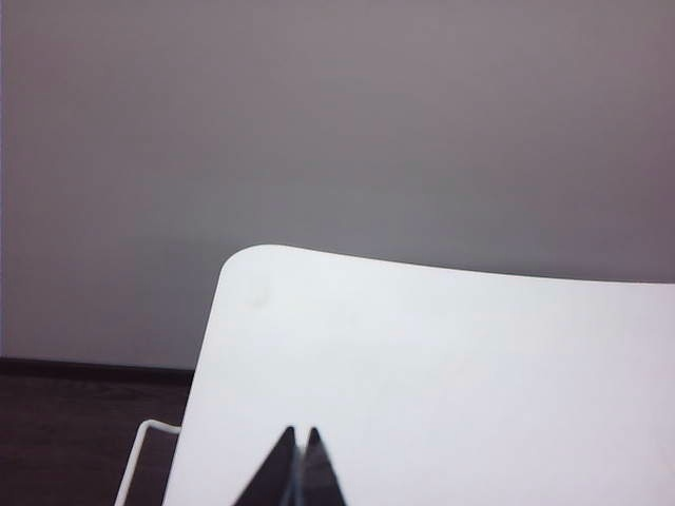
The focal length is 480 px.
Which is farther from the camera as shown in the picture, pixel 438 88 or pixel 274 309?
pixel 438 88

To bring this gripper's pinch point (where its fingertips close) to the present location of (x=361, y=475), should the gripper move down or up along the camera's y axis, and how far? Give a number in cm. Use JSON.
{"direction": "down", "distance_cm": 10.1}

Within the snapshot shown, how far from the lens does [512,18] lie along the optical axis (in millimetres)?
660

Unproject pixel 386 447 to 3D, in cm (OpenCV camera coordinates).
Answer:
(2.7, 12.8, 31.9)

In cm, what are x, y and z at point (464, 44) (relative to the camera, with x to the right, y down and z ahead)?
(16.7, -29.6, 68.0)

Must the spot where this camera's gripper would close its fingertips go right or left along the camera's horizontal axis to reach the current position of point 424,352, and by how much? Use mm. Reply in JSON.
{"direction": "right", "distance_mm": 73}

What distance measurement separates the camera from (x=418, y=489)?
11.74 inches

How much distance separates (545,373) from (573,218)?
0.56 metres

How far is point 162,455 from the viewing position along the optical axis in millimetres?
321

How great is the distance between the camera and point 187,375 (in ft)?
3.66

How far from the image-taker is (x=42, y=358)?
41.97 inches

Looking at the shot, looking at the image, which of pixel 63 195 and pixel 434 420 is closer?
pixel 434 420

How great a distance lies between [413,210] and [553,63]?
0.31 metres

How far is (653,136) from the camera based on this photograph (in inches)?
30.35

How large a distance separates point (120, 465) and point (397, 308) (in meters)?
0.83

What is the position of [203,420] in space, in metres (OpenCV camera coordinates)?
(-0.095, 0.110, 0.317)

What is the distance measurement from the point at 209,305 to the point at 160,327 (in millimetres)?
130

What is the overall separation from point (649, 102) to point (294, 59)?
0.54 meters

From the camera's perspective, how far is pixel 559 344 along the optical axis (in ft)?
1.38

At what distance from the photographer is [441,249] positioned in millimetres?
905

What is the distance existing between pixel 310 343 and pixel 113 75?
54.9 centimetres

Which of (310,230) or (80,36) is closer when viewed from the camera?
(80,36)

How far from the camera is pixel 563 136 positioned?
768 mm

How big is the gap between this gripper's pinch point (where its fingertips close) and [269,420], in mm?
245

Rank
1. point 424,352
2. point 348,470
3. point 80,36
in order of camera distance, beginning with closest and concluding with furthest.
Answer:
1. point 348,470
2. point 424,352
3. point 80,36

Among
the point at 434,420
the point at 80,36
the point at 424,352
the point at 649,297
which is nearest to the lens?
the point at 434,420

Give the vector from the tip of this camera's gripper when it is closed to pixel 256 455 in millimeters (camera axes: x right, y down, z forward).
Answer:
(-47, 89, 207)
